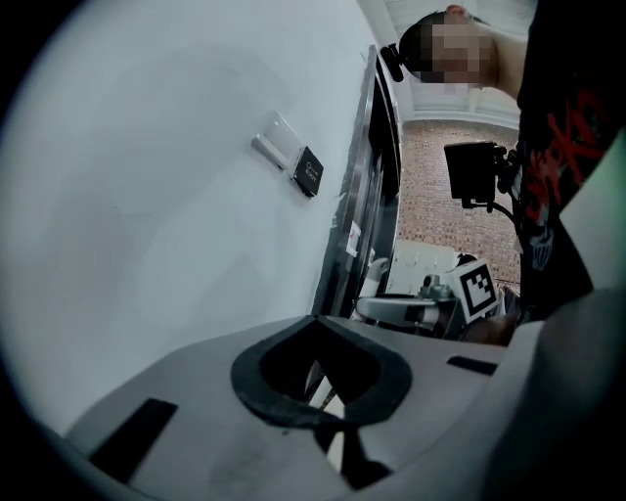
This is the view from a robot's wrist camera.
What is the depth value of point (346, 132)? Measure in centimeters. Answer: 46.7 centimeters
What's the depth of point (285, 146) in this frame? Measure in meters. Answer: 0.248 meters
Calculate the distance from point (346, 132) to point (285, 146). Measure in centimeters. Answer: 37.5 centimeters
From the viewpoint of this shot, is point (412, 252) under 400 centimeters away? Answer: Yep
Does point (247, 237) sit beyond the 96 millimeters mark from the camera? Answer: Yep
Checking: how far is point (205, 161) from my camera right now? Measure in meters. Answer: 0.149 meters
